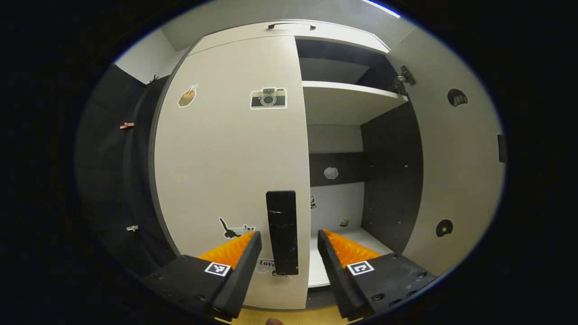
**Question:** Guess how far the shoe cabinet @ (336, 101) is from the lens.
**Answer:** 282 mm

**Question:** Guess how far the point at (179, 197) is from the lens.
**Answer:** 176 mm

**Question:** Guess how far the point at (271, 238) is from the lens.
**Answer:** 143 mm

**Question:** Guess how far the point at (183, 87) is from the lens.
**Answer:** 177 mm

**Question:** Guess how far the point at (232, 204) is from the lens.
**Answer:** 178 mm

